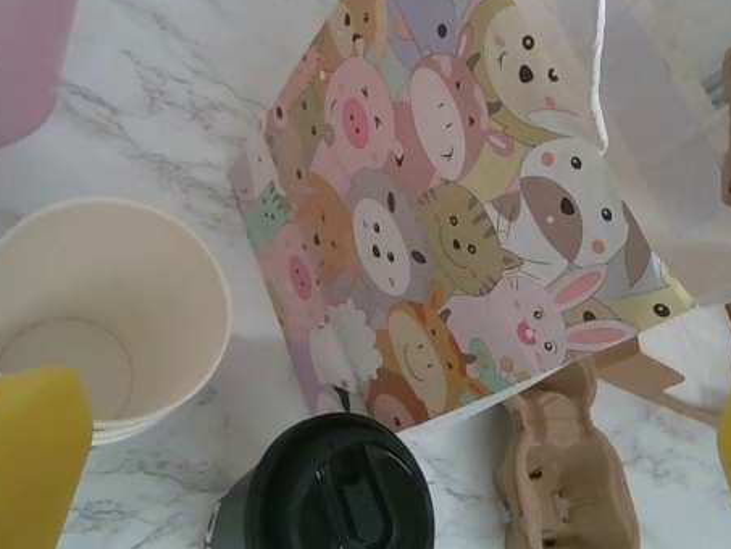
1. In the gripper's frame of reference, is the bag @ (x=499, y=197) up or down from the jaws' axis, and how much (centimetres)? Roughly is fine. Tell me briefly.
Shift 5 cm down.
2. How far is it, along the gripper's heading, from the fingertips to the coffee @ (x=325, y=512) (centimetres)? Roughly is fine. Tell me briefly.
9 cm in the pointing direction.
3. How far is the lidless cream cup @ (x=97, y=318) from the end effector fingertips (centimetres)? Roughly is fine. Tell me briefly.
About 27 cm straight-line.
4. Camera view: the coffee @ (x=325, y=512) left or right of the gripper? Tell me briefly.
Left.
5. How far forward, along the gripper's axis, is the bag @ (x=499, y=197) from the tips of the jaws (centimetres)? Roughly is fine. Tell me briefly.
Estimated 16 cm.
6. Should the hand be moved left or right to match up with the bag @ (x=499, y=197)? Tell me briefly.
Right.
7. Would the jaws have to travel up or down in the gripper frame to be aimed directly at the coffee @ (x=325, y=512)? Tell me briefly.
Shift down.
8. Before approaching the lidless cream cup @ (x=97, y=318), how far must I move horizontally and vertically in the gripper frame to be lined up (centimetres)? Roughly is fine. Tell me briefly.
You'd move 16 cm left and 13 cm down.
